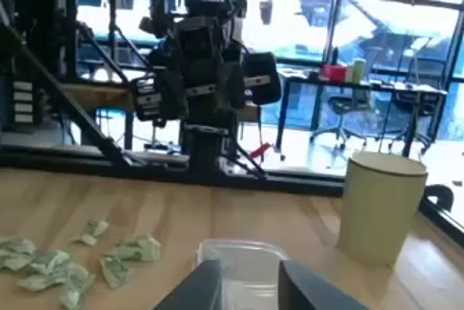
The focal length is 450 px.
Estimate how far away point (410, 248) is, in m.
0.600
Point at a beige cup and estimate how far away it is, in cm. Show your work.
Location: (387, 176)
Opposite edges: (345, 199), (412, 216)
Apparent size = √((412 - 345)² + (216 - 199)²) = 69 px
True size ≈ 8.1 cm
Distance from the camera = focal length · true size / apparent size = 450 · 8.1 / 69 = 52.8 cm
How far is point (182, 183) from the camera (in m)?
0.763
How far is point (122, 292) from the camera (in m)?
0.433
